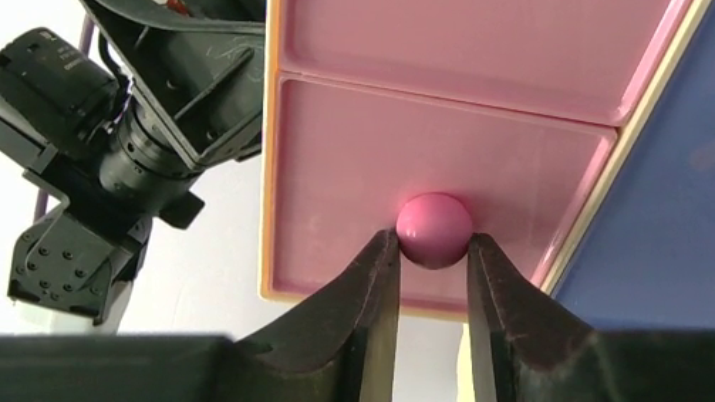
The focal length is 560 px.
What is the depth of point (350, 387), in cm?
8.0
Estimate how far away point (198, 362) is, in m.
0.038
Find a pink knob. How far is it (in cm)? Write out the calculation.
Position in the image: (435, 226)
Endpoints: (434, 193), (434, 269)
Size in the image = 269 - 193 = 76 px
Actual size ≈ 1.9 cm
Distance from the camera = focal length · actual size / size in the image = 560 · 1.9 / 76 = 14.0 cm
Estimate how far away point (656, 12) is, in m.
0.107
